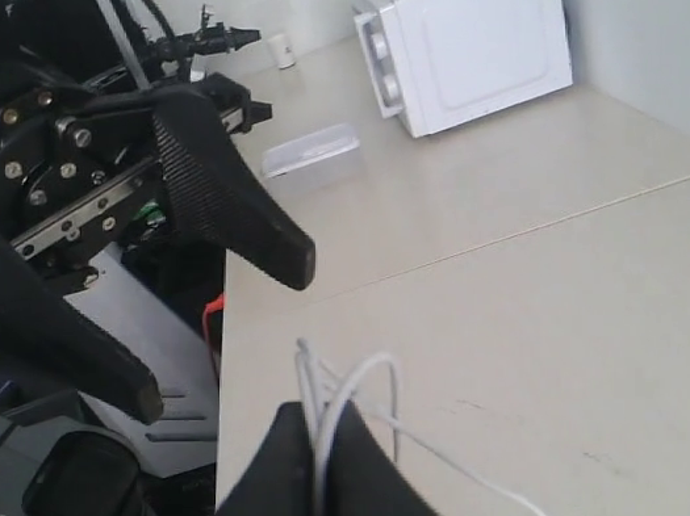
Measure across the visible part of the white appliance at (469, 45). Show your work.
True size ≈ 34.7 cm
Edges: (368, 60), (565, 32)
Size in pixels = √((565 - 368)² + (60 - 32)²) = 199 px
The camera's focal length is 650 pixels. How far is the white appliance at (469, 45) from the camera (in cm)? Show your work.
Distance from the camera = focal length · true size / size in pixels = 650 · 34.7 / 199 = 113.3 cm
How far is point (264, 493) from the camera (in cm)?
8.5
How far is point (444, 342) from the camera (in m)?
0.75
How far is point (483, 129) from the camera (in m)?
1.19
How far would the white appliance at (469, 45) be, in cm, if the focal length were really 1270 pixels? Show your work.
Distance from the camera = focal length · true size / size in pixels = 1270 · 34.7 / 199 = 221.5 cm
